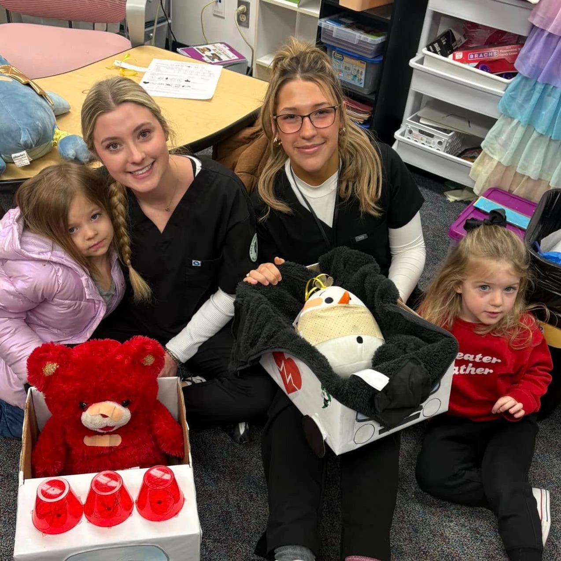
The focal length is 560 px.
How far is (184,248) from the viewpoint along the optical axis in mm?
1299

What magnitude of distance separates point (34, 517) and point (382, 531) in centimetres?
64

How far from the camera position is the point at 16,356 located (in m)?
1.18

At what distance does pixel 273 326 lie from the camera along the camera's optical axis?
1.13 metres

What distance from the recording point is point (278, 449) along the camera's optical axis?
1199 millimetres

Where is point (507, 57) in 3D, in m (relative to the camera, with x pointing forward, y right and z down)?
(2.01, 0.81, -0.80)

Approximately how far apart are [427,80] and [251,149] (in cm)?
100

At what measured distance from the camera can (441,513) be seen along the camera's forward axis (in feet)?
4.24

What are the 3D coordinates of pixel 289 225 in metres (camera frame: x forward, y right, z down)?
(1.41, 0.02, -0.14)

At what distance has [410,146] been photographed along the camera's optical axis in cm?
234

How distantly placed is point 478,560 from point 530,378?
0.41 metres

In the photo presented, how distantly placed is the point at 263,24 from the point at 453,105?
1.04m

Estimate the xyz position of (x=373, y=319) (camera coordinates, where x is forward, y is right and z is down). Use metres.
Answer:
(1.21, 0.20, 0.08)

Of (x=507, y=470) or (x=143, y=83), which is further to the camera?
(x=143, y=83)

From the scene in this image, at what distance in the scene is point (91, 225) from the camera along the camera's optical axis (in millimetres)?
1179

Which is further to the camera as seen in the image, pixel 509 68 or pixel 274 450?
pixel 509 68

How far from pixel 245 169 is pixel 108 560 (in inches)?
37.8

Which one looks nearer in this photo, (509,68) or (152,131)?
(152,131)

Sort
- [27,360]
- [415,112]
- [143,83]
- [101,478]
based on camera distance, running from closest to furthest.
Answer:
[101,478] → [27,360] → [143,83] → [415,112]

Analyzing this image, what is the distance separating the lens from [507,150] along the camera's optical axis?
2.03 m

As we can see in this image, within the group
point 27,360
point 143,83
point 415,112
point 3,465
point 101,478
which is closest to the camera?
point 101,478

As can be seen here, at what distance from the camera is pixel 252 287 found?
1.24 meters
